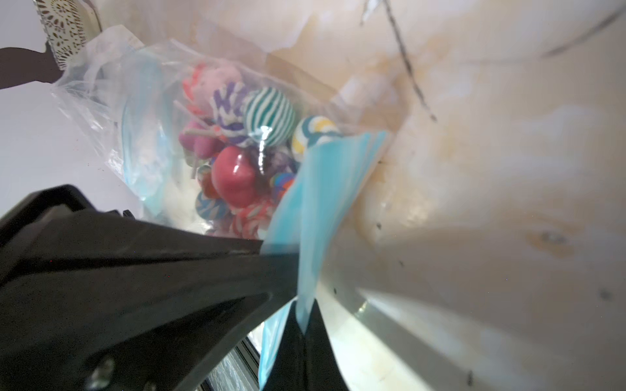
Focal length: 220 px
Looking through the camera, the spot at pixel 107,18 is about 28.1 cm away.
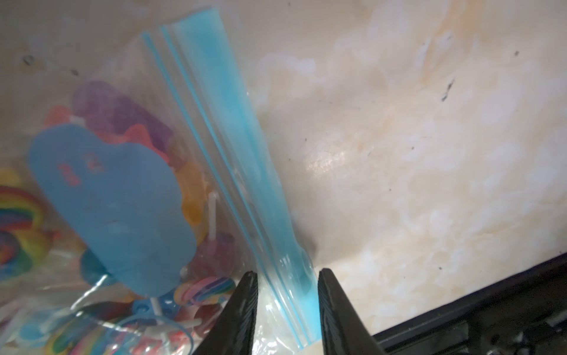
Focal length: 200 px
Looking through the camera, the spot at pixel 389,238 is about 10.6 cm away.
